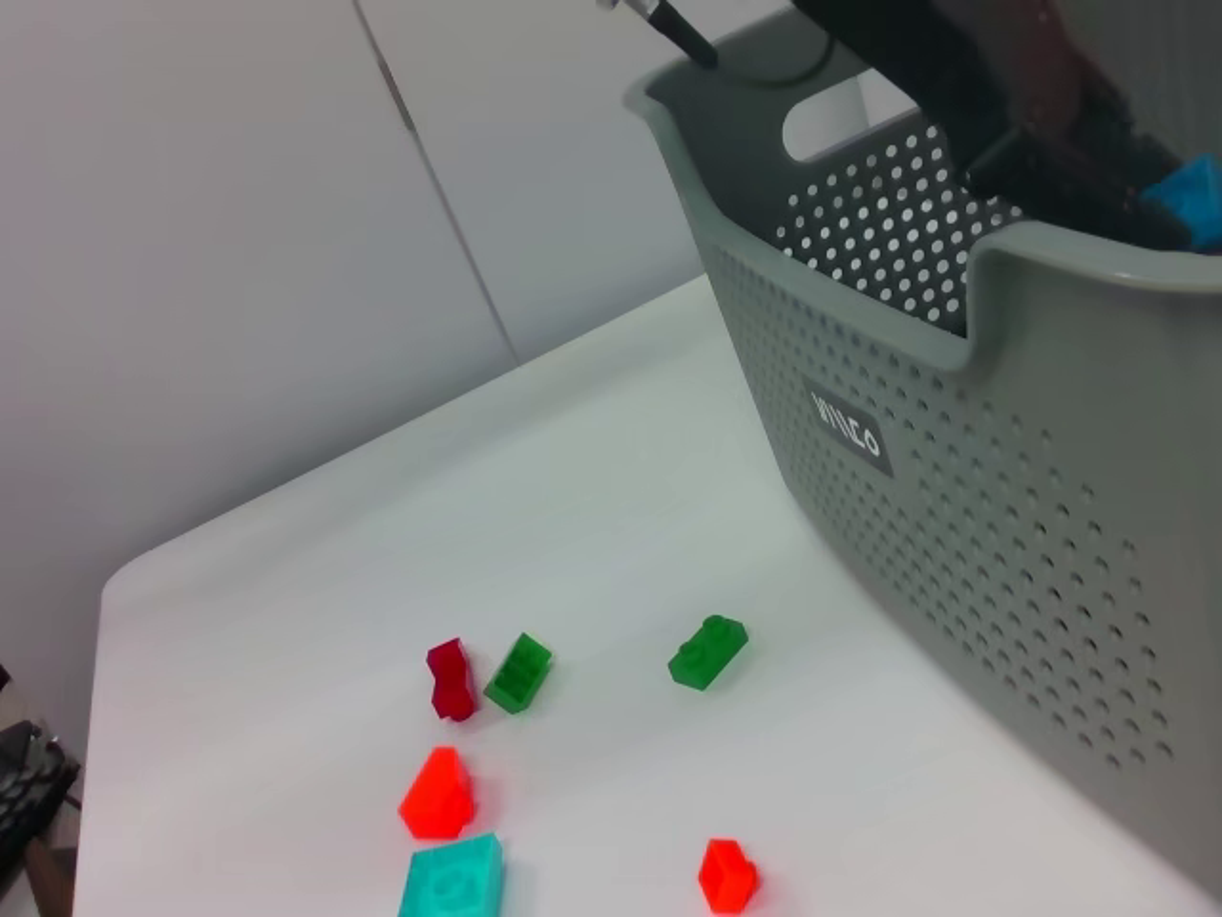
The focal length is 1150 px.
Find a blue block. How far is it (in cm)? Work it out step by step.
Location: (455, 877)
Endpoints: (409, 874), (501, 874)
Apparent size = 501 - 409 = 92 px
Real size ≈ 3.3 cm
Depth = focal length × real size / apparent size = 1150 × 3.3 / 92 = 41.2 cm
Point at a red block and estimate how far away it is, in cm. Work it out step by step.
Location: (440, 803)
Endpoints: (414, 781), (472, 815)
Apparent size = √((472 - 414)² + (815 - 781)²) = 67 px
Real size ≈ 2.5 cm
Depth = focal length × real size / apparent size = 1150 × 2.5 / 67 = 42.9 cm
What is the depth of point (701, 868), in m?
0.363
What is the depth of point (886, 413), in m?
0.328
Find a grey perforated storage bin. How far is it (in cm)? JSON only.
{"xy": [999, 440], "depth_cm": 27.4}
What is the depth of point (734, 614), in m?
0.480
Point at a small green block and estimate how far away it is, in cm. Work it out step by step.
Location: (707, 654)
Endpoints: (679, 683), (734, 621)
Apparent size = √((734 - 679)² + (683 - 621)²) = 83 px
Real size ≈ 3.3 cm
Depth = focal length × real size / apparent size = 1150 × 3.3 / 83 = 45.7 cm
